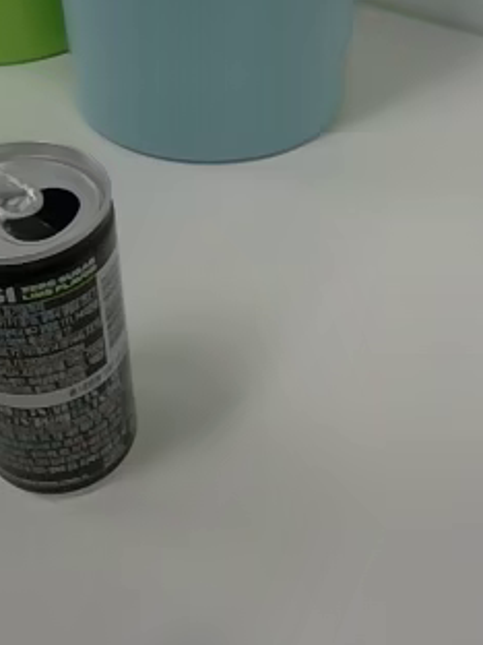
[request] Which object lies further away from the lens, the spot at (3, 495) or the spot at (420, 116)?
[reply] The spot at (420, 116).
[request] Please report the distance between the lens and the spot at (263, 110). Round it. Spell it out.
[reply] Thirty-nine centimetres.
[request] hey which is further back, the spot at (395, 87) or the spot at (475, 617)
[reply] The spot at (395, 87).
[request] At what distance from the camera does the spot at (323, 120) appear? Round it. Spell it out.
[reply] Forty-two centimetres.
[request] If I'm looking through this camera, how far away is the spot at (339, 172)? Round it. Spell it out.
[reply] Forty centimetres.
